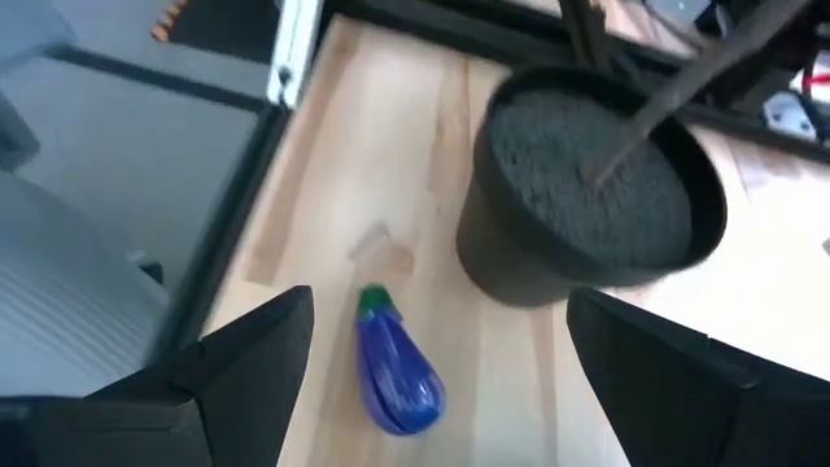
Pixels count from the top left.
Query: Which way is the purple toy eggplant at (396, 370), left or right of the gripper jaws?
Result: left
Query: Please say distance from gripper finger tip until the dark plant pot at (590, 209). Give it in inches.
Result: 4.2
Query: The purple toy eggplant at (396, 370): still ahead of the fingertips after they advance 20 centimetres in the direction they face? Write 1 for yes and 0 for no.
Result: 0
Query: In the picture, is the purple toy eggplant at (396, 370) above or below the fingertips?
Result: below
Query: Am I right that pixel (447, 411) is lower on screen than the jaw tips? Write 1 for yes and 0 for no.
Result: 1
